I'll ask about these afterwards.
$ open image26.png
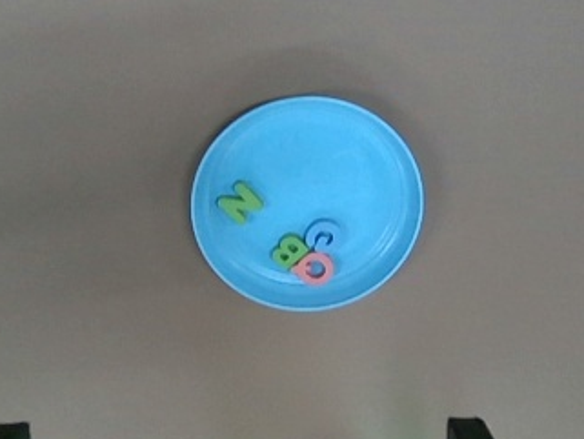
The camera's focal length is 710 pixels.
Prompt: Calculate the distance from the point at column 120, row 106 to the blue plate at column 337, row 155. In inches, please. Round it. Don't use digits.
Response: Seven inches

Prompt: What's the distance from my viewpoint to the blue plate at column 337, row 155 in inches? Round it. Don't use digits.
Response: Twenty-four inches

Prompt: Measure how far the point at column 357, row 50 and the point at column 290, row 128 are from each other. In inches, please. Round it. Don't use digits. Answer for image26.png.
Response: Three inches

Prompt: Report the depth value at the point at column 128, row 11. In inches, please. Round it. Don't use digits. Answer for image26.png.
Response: Twenty-two inches

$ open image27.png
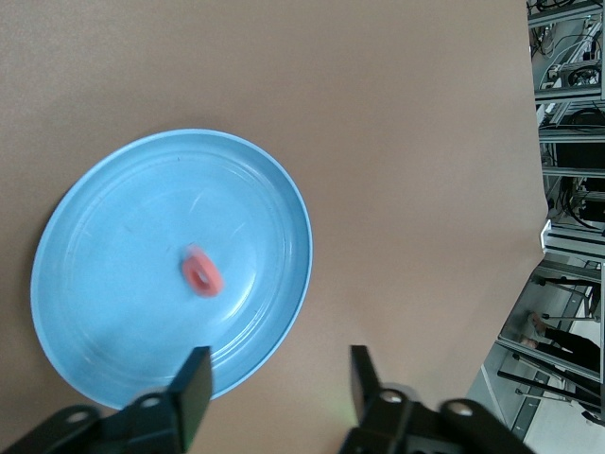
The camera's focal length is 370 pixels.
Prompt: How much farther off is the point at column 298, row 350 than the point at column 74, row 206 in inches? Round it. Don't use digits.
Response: Six inches

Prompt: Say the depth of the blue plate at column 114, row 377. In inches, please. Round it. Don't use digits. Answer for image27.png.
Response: Nine inches

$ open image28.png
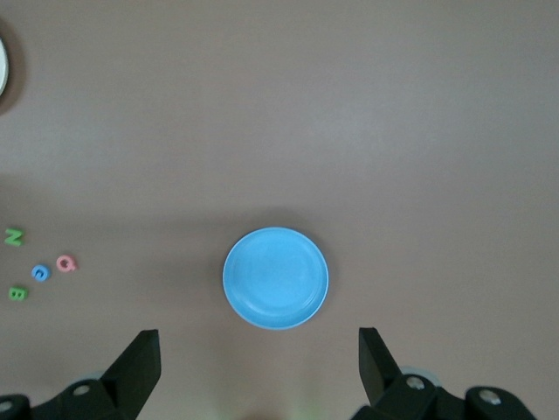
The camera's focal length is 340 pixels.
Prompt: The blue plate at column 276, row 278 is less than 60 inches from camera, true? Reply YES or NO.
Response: YES

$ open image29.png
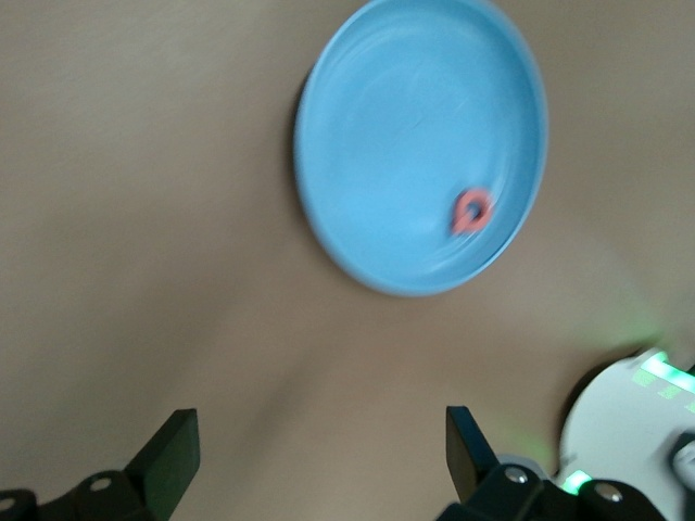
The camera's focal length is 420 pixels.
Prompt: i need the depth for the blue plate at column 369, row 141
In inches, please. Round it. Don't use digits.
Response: Eleven inches

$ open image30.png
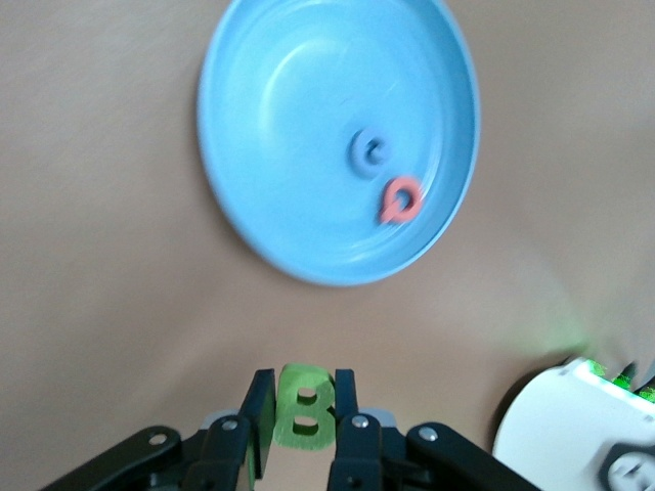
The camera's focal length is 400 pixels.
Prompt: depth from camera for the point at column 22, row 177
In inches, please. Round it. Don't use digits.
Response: Seven inches

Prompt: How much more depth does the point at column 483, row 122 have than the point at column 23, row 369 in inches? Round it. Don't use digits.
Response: Five inches

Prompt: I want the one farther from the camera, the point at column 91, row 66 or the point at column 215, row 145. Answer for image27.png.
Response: The point at column 215, row 145

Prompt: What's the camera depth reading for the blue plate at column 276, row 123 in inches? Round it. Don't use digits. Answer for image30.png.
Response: Nine inches

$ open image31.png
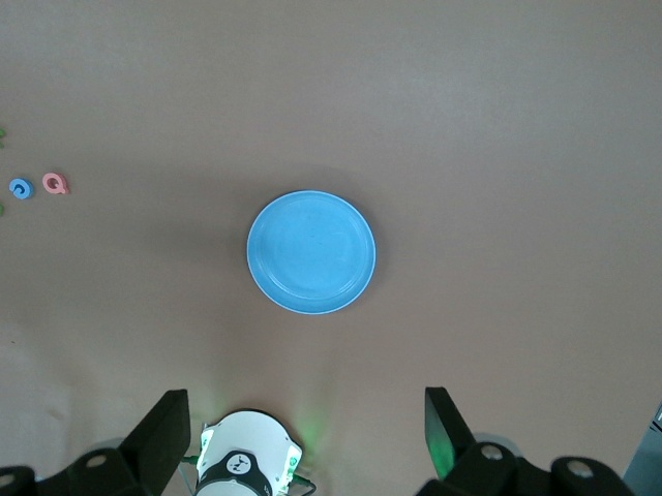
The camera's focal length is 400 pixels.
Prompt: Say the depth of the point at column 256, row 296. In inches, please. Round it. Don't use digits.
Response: Twenty-six inches

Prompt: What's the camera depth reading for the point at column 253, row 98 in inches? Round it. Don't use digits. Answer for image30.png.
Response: Nine inches

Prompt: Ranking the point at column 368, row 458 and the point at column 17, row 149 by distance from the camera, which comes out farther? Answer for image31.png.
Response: The point at column 368, row 458

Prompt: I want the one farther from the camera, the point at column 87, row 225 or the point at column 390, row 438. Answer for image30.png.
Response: The point at column 87, row 225

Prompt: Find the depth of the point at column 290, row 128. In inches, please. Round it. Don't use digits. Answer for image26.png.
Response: Twenty-three inches

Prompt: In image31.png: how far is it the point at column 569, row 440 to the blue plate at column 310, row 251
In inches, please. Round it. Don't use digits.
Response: Twenty-three inches

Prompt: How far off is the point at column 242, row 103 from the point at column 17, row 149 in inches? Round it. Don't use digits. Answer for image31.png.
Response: Fourteen inches

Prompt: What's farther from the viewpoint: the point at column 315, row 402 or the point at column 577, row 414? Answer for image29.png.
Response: The point at column 577, row 414

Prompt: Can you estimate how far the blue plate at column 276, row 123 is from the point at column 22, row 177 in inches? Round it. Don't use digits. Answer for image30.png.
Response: Five inches

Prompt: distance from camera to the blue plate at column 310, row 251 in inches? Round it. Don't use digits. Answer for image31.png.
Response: Twenty-five inches

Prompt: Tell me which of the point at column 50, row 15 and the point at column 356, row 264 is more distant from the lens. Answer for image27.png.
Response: The point at column 356, row 264

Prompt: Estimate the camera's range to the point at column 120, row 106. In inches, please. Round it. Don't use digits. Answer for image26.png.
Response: Twenty-three inches

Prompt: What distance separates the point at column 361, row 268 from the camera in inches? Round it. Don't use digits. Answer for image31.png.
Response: Twenty-five inches

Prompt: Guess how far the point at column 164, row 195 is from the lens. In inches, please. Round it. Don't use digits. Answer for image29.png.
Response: Nine inches

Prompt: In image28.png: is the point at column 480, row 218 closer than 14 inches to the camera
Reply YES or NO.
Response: NO

